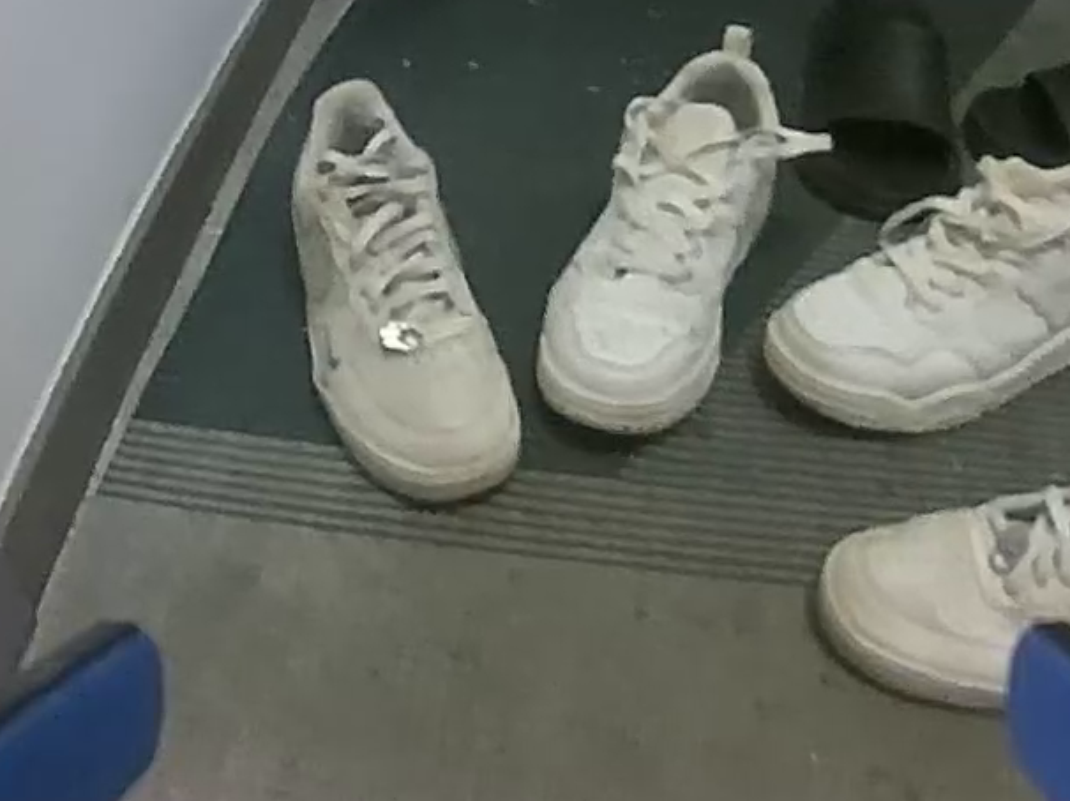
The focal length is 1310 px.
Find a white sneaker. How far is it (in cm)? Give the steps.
Position in the image: (414, 390)
Endpoints: (308, 324), (461, 270)
Span in pixels = sqrt((461 - 308)^2 + (324 - 270)^2) = 162 px
Real span ≈ 9.5 cm
Depth = focal length * real span / span in pixels = 1310 * 9.5 / 162 = 76.8 cm
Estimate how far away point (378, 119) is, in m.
0.808
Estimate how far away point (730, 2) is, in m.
1.107
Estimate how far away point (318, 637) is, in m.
0.655
